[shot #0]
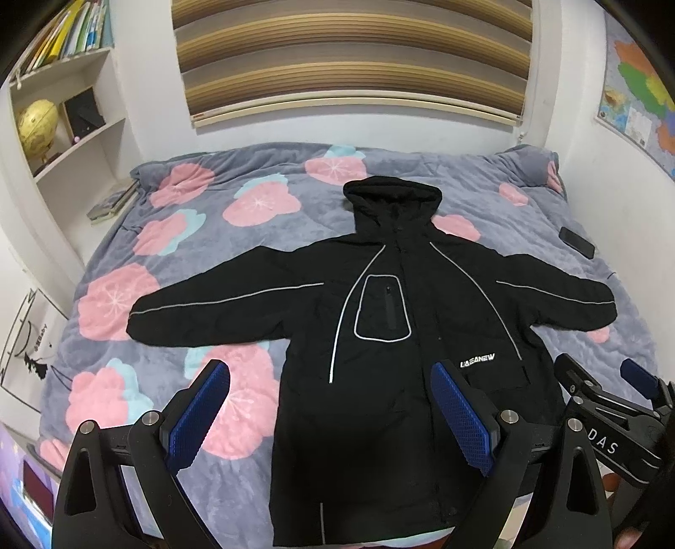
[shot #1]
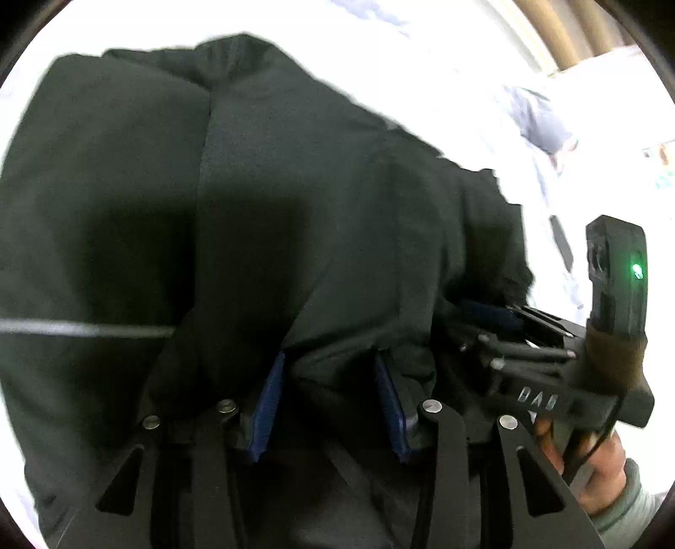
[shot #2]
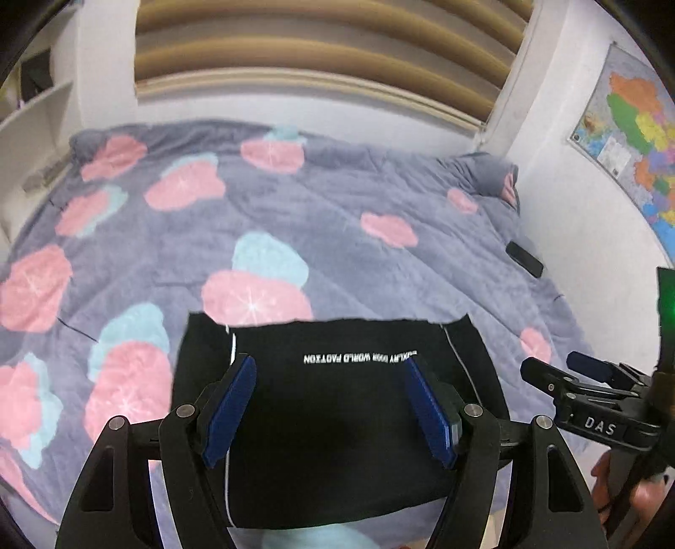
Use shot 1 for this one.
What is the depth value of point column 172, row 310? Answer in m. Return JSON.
{"answer_m": 0.105}
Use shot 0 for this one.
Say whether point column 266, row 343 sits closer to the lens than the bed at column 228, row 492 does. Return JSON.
{"answer": false}
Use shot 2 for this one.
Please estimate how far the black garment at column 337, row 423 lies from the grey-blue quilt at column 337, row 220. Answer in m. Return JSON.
{"answer_m": 0.484}
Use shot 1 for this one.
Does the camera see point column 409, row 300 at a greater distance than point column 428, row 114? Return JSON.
{"answer": false}
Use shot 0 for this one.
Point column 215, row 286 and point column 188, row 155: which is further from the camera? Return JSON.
{"answer": "point column 188, row 155"}
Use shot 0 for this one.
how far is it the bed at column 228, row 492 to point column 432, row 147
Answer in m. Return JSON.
{"answer_m": 1.257}
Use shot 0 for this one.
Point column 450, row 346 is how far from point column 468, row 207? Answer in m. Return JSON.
{"answer_m": 0.518}
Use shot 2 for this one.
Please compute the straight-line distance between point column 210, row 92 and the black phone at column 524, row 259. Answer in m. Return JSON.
{"answer_m": 1.228}
